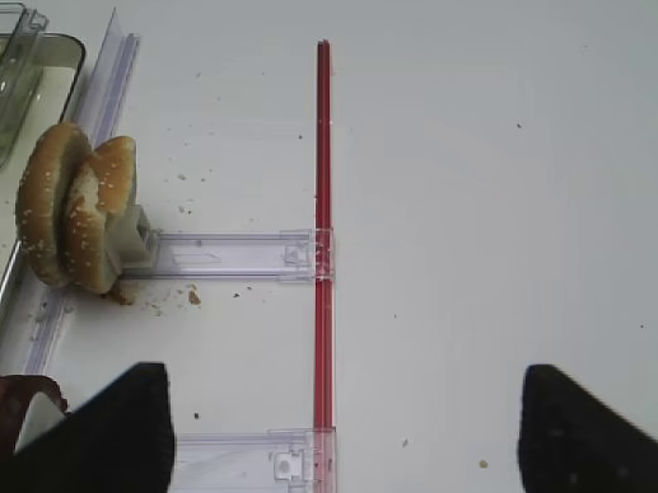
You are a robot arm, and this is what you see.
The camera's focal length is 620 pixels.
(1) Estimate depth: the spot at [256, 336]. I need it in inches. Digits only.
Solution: 14.8
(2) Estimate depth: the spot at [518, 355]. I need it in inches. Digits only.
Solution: 14.6
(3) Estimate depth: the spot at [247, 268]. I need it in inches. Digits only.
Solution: 15.9
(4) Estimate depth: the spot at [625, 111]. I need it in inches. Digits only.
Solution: 19.6
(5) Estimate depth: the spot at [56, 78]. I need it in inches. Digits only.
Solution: 19.9
